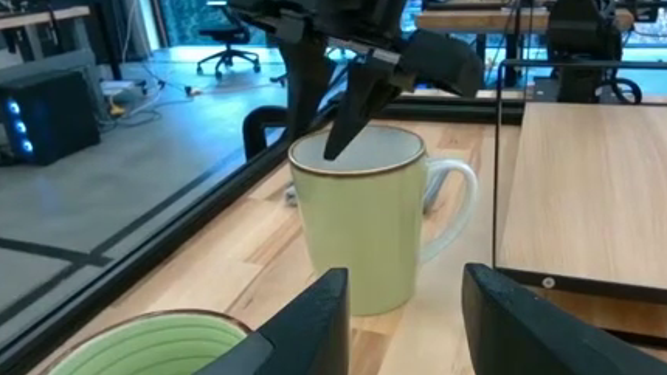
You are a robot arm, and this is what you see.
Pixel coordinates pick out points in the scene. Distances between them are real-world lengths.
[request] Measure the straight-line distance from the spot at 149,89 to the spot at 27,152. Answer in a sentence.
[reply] The distance of the spot at 149,89 from the spot at 27,152 is about 1.77 m.
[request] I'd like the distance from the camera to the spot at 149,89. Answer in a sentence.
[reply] From the viewpoint of this photo, the spot at 149,89 is 4.85 m away.
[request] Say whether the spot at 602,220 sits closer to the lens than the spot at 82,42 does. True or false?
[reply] True
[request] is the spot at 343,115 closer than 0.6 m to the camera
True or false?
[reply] True
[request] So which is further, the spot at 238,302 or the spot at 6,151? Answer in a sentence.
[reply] Seen from the camera, of the spot at 238,302 and the spot at 6,151 the further one is the spot at 6,151.
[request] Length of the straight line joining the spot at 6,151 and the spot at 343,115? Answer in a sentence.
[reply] Going straight from the spot at 6,151 to the spot at 343,115 covers 3.75 m.
